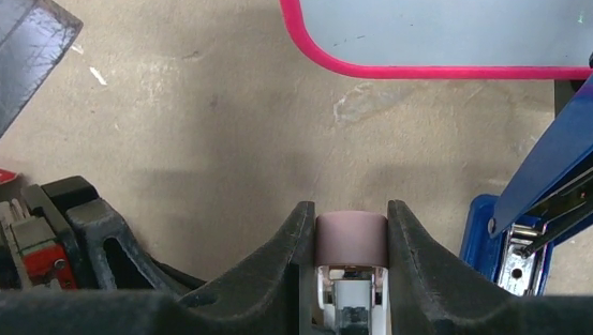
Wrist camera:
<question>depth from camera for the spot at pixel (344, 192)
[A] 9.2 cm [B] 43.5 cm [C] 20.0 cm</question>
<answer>[C]</answer>
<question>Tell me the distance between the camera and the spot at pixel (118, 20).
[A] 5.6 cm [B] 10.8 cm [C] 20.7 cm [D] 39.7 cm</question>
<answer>[C]</answer>
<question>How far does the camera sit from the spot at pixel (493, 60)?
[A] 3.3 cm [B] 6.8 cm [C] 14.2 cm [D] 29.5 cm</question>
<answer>[C]</answer>
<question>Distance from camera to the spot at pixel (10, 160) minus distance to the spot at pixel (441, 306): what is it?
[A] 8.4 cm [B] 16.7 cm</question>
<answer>[B]</answer>
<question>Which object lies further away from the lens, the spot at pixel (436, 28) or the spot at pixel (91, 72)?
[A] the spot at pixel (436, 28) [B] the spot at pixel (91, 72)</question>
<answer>[B]</answer>
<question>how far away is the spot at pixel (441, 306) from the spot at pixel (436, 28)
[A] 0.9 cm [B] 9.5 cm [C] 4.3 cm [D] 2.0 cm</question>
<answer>[B]</answer>
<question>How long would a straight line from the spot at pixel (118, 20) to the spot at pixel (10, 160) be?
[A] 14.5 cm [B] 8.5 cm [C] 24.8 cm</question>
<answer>[B]</answer>
